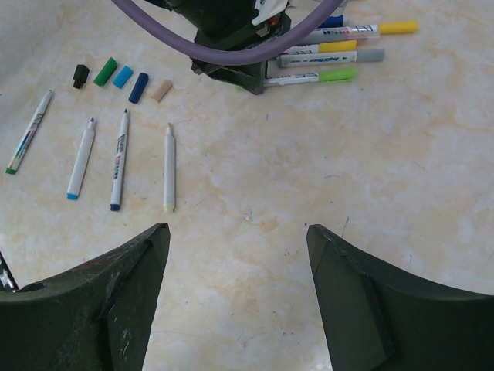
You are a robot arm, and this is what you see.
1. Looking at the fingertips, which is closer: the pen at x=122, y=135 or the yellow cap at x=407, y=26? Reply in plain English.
Of the pen at x=122, y=135 and the yellow cap at x=407, y=26, the one the claw is nearest to is the pen.
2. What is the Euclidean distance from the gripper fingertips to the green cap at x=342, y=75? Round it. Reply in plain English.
From the end effector fingertips to the green cap at x=342, y=75 it is 27 cm.
